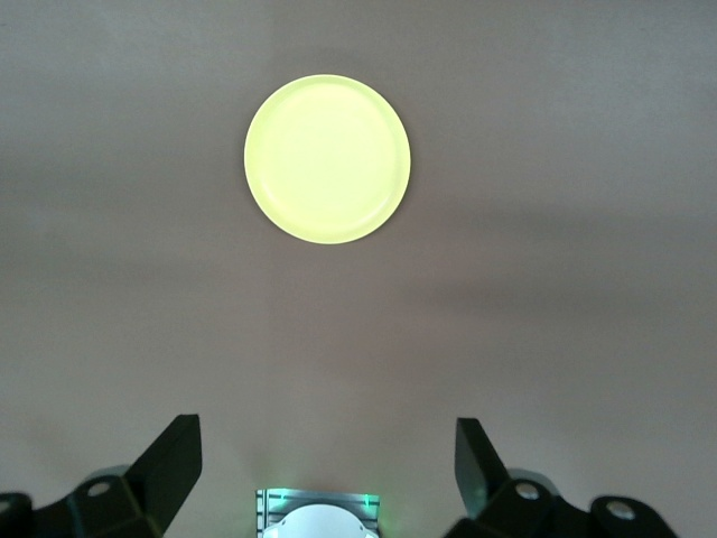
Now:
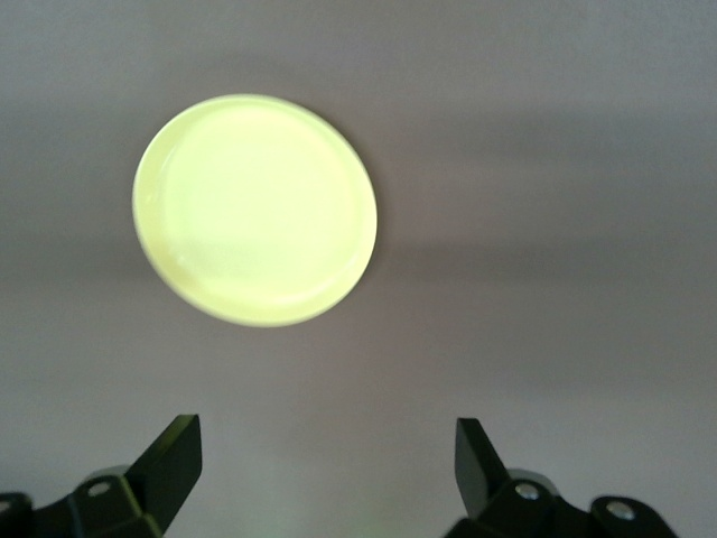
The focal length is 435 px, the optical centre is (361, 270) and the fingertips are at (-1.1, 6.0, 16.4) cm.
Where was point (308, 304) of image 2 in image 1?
[347, 230]
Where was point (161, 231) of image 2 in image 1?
[257, 166]
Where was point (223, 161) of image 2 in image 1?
[309, 120]
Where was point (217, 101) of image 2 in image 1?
[315, 77]
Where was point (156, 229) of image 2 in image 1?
[253, 164]
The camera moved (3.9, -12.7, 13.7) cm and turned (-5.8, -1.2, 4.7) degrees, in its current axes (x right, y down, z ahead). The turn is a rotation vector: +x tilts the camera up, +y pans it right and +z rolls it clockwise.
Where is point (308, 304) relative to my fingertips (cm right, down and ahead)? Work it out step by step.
Same point in image 1: (347, 230)
Lens distortion: small
Corrected for the turn = (347, 230) rotated by (5.8, 1.2, -4.7) degrees = (351, 186)
Parallax in y = 186 - 304 = -118 px
Pixels from centre = 186 - 270 = -84 px
Depth = (focal length * move down - pixels from centre * move ahead) / parallax = (435 * (-12.7) - (-84) * 13.7) / (-118) = (-5524.5 - (-1150.8)) / (-118) = -4373.7 / (-118) = 37.1 cm
Right of the camera = (x - centre x) * depth / focal length = (308 - 361) * 37.1 / 435 = -4.5 cm
Down from the camera = (y - centre y) * depth / focal length = (304 - 270) * 37.1 / 435 = 2.9 cm
From the fingertips = (right, down, depth) - fingertips = (-4.5, 2.9, 37.1) - (-1.1, 6.0, 16.4) = (-3.4, -3.1, 20.7) cm
If I closed now, would that point be between the fingertips? no
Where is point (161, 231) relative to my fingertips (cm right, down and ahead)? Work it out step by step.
Same point in image 1: (257, 166)
Lens distortion: small
Corrected for the turn = (257, 166) rotated by (5.8, 1.2, -4.7) degrees = (254, 128)
Parallax in y = 128 - 231 = -103 px
Pixels from centre = 128 - 270 = -142 px
Depth = (focal length * move down - pixels from centre * move ahead) / parallax = (435 * (-12.7) - (-142) * 13.7) / (-103) = (-5524.5 - (-1945.4)) / (-103) = -3579.1 / (-103) = 34.7 cm
Right of the camera = (x - centre x) * depth / focal length = (161 - 361) * 34.7 / 435 = -16.0 cm
Down from the camera = (y - centre y) * depth / focal length = (231 - 270) * 34.7 / 435 = -3.1 cm
From the fingertips = (right, down, depth) - fingertips = (-16.0, -3.1, 34.7) - (-1.1, 6.0, 16.4) = (-14.9, -9.1, 18.3) cm
If I closed now, would that point be between the fingertips? no
